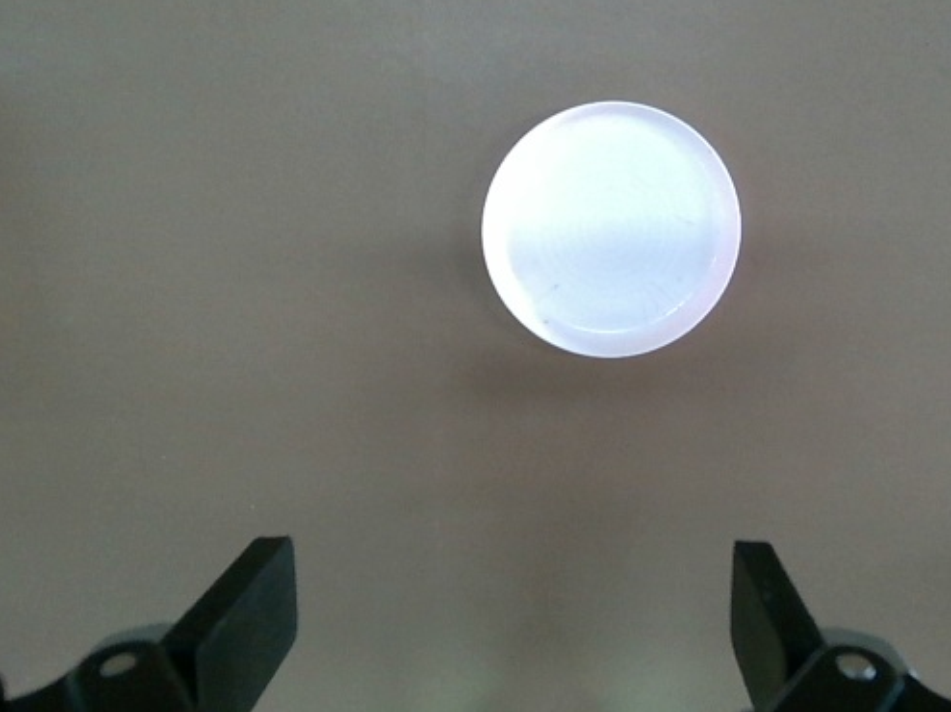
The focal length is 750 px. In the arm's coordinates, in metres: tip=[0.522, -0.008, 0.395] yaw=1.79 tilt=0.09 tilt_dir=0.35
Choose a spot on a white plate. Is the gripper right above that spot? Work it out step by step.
White plate: pixel (611, 226)
Going straight down, the gripper lands at: (543, 259)
Offset right in the picture ≈ 0.050 m
Offset up in the picture ≈ 0.023 m
Picture right, in the arm's axes = (cos(yaw), sin(yaw)) = (cos(1.79), sin(1.79)) = (-0.217, 0.976)
Picture up, in the arm's axes = (-sin(yaw), cos(yaw)) = (-0.976, -0.217)
Move = offset right · picture right + offset up · picture up = 0.050 · (-0.217, 0.976) + 0.023 · (-0.976, -0.217) = (-0.033, 0.044) m
Target = tip + move = (0.522, -0.008) + (-0.033, 0.044) = (0.489, 0.036) m
Distance to move = √((-0.033)² + 0.044²) = 0.055 m
Lined up (within 0.02 m)? 0.055 ≥ 0.02, so no
